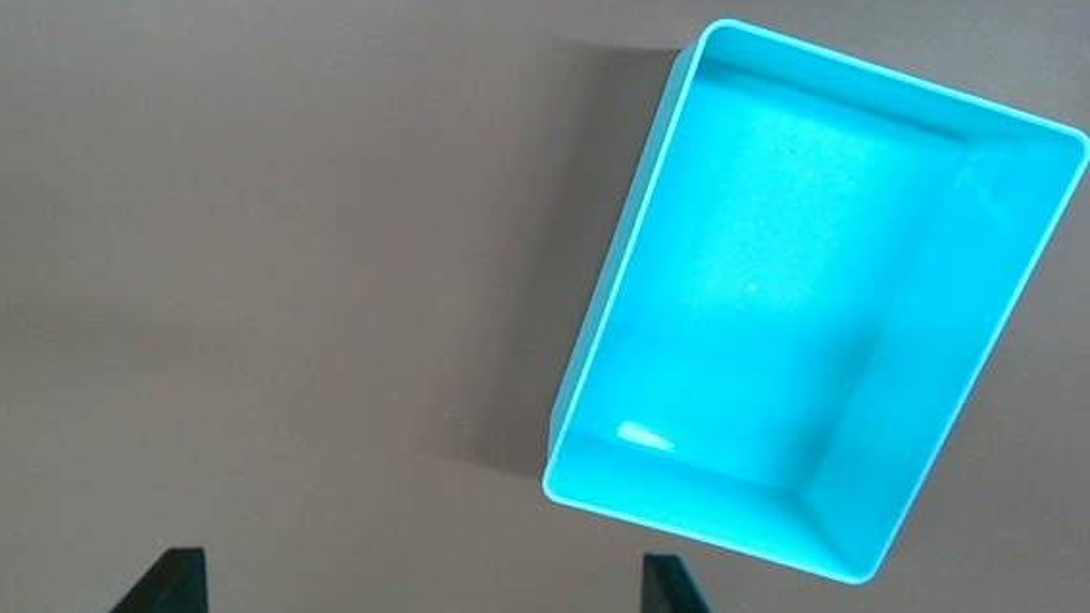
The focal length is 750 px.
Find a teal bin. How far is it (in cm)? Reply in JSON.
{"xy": [835, 227], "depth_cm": 54.3}
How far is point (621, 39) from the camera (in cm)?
51.7
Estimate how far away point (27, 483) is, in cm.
62.7
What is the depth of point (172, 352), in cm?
59.1
